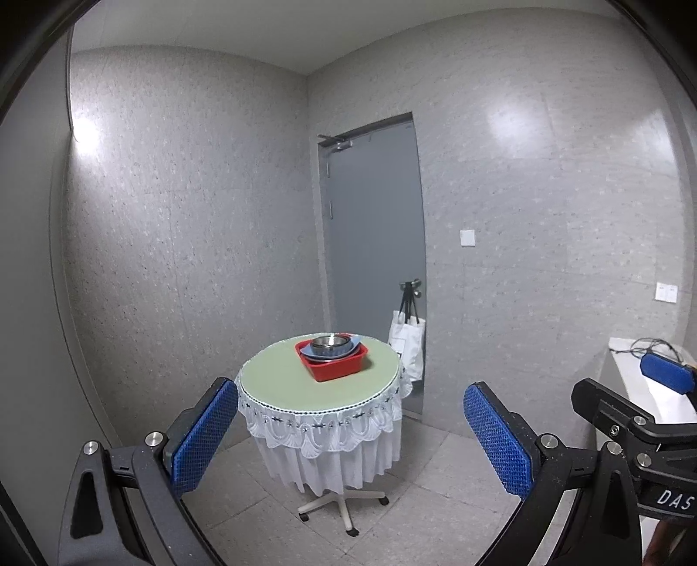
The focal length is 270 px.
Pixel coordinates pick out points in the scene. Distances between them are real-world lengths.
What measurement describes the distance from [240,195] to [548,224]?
170.4cm

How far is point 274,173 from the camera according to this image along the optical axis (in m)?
1.55

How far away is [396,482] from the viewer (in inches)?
44.84

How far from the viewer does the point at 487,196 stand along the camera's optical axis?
1.34 m

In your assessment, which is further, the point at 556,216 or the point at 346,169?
the point at 346,169

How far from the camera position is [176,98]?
3.288 ft

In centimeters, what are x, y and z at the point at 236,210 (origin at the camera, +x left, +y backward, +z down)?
(63.8, -141.5, -46.7)

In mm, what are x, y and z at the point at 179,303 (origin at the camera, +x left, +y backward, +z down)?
(907, -1257, 65)

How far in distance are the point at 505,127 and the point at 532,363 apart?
1.36 m

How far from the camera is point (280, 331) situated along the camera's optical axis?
5.586 feet

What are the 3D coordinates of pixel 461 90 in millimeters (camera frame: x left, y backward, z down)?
(-699, -1206, -1237)

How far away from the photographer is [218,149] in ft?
4.16

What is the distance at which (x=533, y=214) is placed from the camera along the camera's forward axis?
3.730 ft

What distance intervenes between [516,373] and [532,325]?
1.106 feet

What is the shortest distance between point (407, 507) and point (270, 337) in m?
1.28

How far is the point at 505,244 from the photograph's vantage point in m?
1.32

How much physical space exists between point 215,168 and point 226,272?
60.4cm

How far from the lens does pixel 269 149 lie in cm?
149.7

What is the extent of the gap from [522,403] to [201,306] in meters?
2.03

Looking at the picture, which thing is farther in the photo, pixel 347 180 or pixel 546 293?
pixel 347 180

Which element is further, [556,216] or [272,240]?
[272,240]
